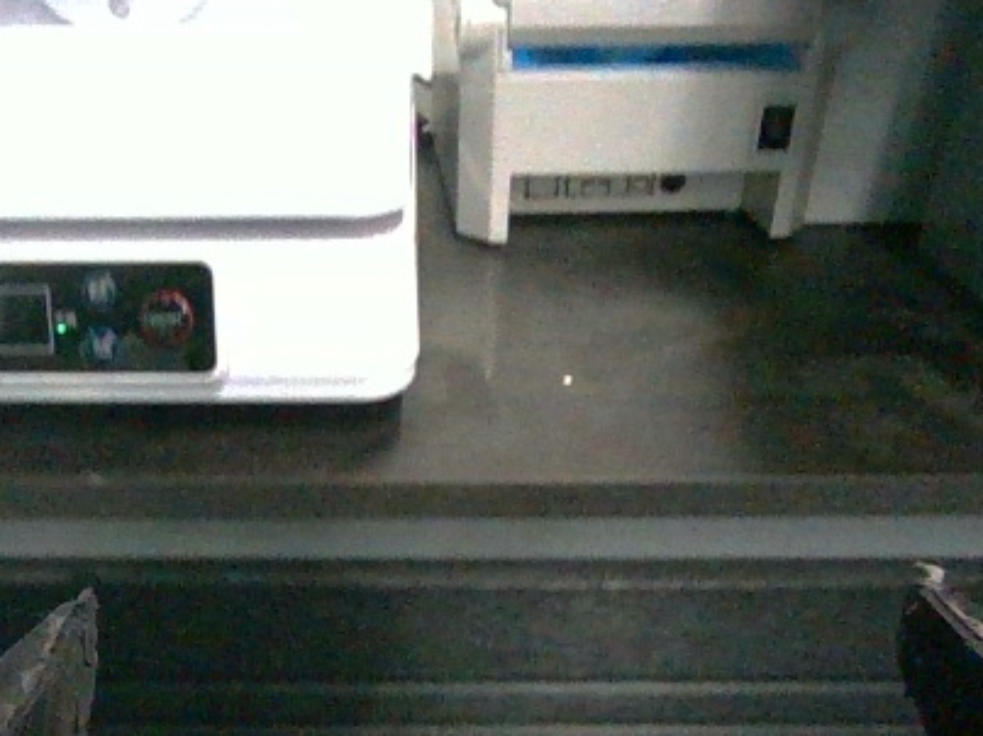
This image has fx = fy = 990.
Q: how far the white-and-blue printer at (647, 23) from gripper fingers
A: About 402 millimeters from the white-and-blue printer at (647, 23).
